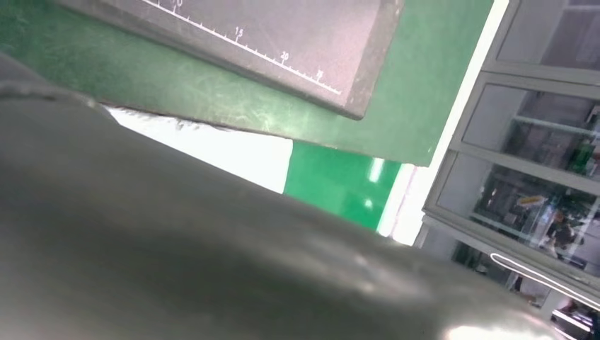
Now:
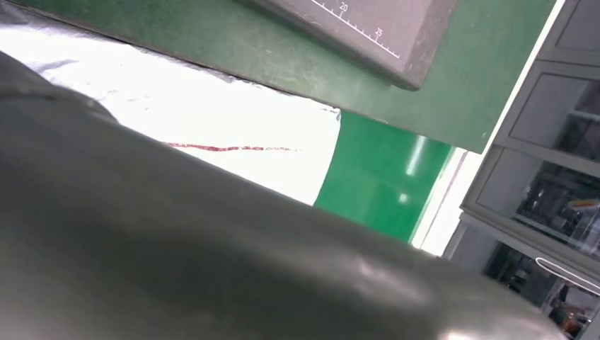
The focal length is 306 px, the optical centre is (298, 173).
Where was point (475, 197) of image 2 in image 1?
[435, 200]
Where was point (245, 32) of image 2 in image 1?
[194, 80]
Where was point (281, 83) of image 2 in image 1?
[231, 121]
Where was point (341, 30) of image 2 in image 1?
[284, 75]
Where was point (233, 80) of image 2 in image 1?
[183, 126]
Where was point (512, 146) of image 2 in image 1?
[465, 150]
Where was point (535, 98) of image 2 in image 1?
[482, 106]
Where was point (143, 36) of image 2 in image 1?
[94, 91]
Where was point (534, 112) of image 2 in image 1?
[482, 119]
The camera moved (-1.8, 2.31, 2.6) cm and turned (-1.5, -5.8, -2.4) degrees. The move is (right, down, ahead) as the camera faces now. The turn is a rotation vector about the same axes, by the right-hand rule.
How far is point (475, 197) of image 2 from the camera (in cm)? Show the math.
Same point in image 1: (435, 200)
Lens distortion: small
Without the rotation = (435, 200) rotated by (1.5, 5.8, 2.4) degrees = (473, 200)
Parallax in y = 200 - 197 = 3 px, too small to triangulate
Depth by eye ≈ 261.9 cm
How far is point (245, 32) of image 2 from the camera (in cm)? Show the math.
Same point in image 1: (194, 80)
Lens distortion: small
Without the rotation = (194, 80) rotated by (1.5, 5.8, 2.4) degrees = (231, 70)
Parallax in y = 70 - 32 = 38 px
Pixels from centre = 70 - 173 = -103 px
Depth = (focal length * move down - pixels from centre * move ahead) / parallax = (306 * 2.31 - (-103) * 2.6) / 38 = (706.86 - (-267.8)) / 38 = 974.66 / 38 = 25.6 cm
